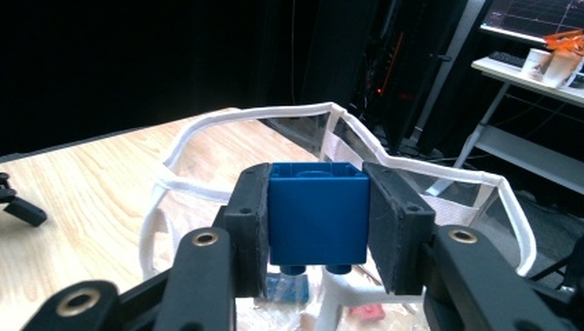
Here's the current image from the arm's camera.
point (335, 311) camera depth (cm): 13
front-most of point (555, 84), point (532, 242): point (532, 242)
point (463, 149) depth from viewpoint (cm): 177
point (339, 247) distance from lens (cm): 9
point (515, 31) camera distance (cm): 150
